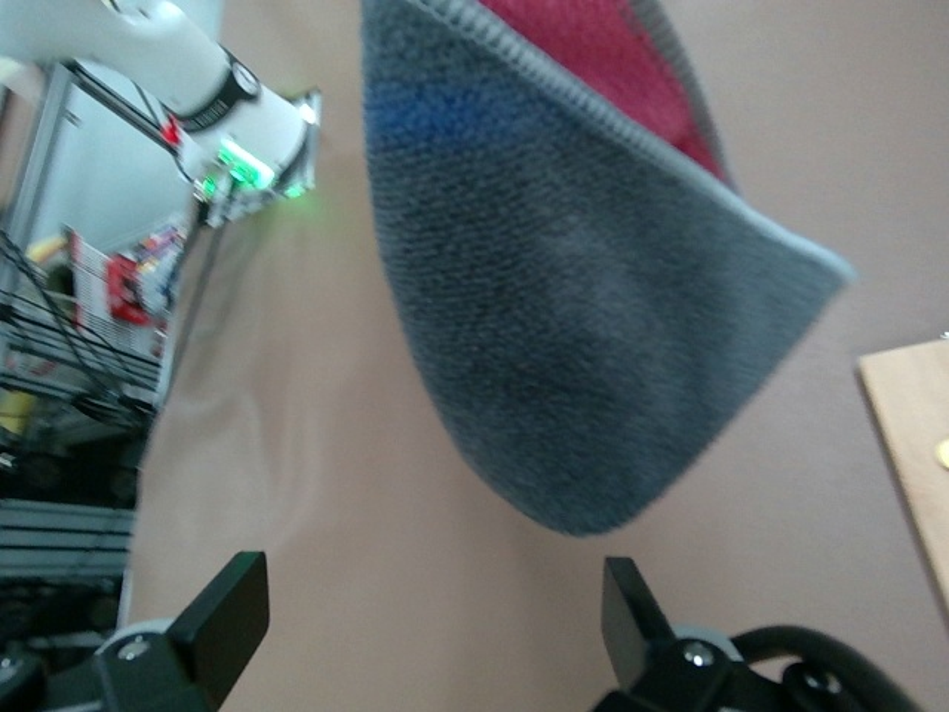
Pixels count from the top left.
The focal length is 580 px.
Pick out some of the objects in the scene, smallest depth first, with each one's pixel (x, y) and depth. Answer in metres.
- gray cloth: [584, 307], 0.144 m
- light wooden board: [908, 389], 0.441 m

